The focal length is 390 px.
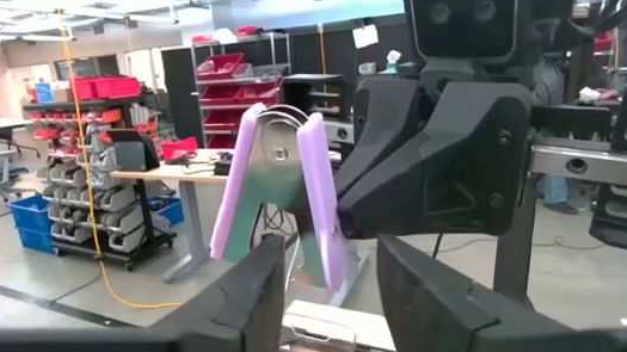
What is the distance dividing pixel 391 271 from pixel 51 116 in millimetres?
3463

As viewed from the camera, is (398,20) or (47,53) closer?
(398,20)

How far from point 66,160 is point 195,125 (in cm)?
268.8

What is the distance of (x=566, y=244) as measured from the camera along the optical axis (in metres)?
2.839

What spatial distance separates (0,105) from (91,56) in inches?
57.33

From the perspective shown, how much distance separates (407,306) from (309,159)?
0.039 metres

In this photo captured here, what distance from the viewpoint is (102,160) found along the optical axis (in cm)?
258.0

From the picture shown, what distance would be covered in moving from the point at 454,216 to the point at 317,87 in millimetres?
102

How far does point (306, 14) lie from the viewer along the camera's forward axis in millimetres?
5172

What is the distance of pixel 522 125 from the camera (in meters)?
0.136

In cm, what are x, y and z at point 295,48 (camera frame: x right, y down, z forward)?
(-24.3, -167.5, 512.6)

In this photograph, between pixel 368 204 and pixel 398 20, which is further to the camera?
pixel 398 20

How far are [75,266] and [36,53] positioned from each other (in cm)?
396.5

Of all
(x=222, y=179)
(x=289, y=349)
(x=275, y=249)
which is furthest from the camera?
(x=222, y=179)

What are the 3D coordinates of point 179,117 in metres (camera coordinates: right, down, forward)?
(-1.955, -0.849, 5.585)

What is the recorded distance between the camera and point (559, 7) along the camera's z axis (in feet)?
0.518

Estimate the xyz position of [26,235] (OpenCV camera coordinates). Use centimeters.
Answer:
(-257.8, 53.7, 332.9)

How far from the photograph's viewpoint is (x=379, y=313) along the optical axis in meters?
2.171

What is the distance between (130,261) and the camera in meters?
2.835

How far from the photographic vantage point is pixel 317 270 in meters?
0.102

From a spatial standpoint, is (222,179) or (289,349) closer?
(289,349)

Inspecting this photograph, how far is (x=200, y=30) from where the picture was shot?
543.7cm

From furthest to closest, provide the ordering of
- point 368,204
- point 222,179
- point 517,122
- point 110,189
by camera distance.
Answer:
1. point 110,189
2. point 222,179
3. point 517,122
4. point 368,204
